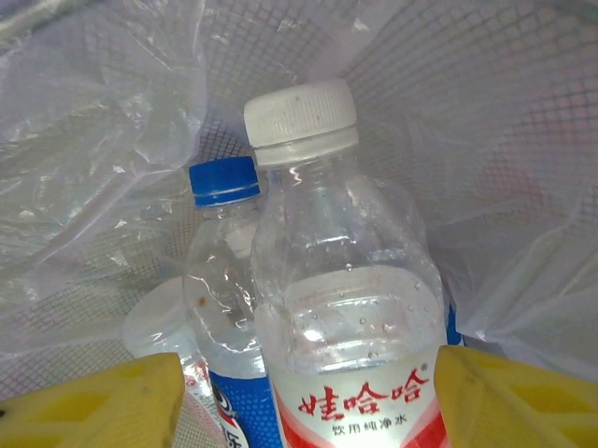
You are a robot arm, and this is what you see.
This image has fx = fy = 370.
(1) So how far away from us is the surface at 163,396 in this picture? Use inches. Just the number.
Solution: 3.3
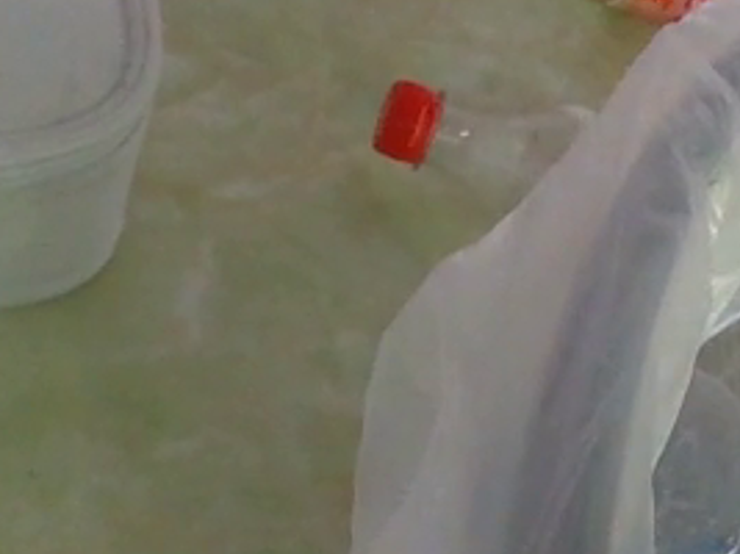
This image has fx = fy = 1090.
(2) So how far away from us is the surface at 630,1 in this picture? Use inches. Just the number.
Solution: 20.0
